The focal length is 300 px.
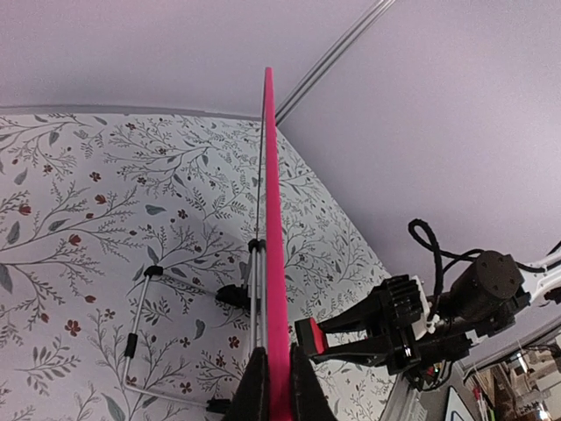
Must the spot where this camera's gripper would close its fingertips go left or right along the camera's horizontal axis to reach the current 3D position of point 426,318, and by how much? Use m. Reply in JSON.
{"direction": "right", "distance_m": 0.130}

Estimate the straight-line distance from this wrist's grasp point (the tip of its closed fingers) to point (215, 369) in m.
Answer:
0.271

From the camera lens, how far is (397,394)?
1.560 ft

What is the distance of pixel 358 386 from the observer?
1.421ft

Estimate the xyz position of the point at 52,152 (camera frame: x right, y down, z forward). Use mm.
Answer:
(-315, -76, 331)

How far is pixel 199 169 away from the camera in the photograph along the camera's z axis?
525 mm

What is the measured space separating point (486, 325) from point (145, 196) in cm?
49.1

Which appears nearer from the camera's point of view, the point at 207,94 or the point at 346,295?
the point at 346,295

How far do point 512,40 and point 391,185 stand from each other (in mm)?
543

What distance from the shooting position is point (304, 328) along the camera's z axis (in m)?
0.273

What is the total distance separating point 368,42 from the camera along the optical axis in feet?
2.456

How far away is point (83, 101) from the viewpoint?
0.429 m

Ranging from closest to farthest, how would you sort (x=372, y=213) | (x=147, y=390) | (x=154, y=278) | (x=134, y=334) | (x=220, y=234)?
1. (x=147, y=390)
2. (x=134, y=334)
3. (x=154, y=278)
4. (x=220, y=234)
5. (x=372, y=213)

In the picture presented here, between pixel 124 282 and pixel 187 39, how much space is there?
1.405 ft

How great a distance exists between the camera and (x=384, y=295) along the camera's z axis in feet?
0.964

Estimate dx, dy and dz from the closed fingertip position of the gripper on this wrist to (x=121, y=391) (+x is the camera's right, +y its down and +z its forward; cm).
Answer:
(-15.5, 13.1, 13.5)

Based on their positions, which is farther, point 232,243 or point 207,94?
point 207,94

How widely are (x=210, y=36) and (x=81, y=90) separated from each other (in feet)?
0.857

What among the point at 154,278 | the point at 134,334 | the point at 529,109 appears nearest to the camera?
the point at 134,334

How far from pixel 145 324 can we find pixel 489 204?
2.604 ft

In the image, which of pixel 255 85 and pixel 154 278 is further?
pixel 255 85

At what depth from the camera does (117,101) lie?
0.487 metres

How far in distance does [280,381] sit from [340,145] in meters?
0.832

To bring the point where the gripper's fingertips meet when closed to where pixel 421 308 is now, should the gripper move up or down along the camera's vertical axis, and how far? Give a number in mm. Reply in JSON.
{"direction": "down", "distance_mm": 35}

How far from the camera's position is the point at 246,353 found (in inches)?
13.99

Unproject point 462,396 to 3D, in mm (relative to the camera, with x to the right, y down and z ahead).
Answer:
(523, 539, 617)

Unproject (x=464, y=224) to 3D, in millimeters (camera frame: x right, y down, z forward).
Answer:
(496, 47, 691)
